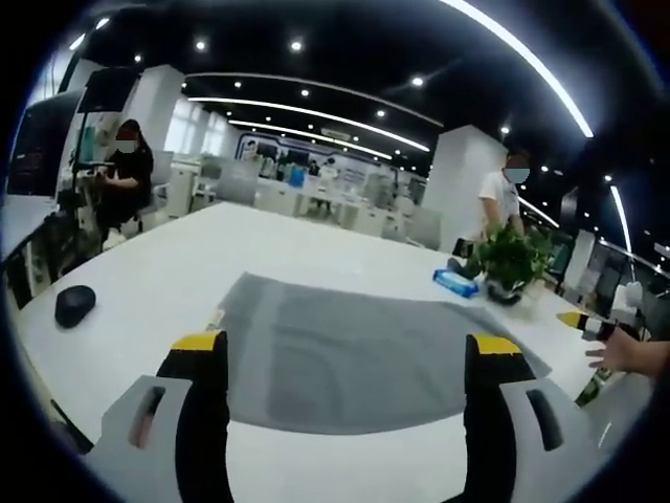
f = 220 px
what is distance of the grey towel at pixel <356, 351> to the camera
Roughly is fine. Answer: The grey towel at pixel <356, 351> appears at a camera distance of 0.3 meters.
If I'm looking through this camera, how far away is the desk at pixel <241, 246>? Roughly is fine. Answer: Looking through the camera, the desk at pixel <241, 246> is about 0.6 meters away.
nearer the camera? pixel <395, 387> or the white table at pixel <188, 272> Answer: Between the white table at pixel <188, 272> and pixel <395, 387>, the nearer to the camera turns out to be pixel <395, 387>.
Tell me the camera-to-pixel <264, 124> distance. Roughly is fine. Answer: Pixel <264, 124> lies at roughly 5.2 meters from the camera.
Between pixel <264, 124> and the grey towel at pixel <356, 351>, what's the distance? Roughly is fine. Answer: From pixel <264, 124> to the grey towel at pixel <356, 351> it is 6.3 meters.
